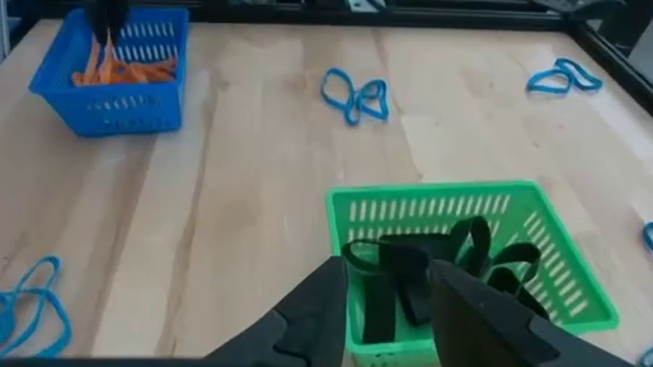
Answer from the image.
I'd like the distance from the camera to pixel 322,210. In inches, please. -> approximately 13.1 inches
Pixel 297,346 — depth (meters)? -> approximately 0.060 meters
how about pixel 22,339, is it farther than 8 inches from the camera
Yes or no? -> yes
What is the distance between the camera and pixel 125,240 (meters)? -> approximately 0.305 meters
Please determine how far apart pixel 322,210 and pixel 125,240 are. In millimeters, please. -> approximately 146 millimeters
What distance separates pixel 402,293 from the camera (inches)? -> approximately 10.3 inches
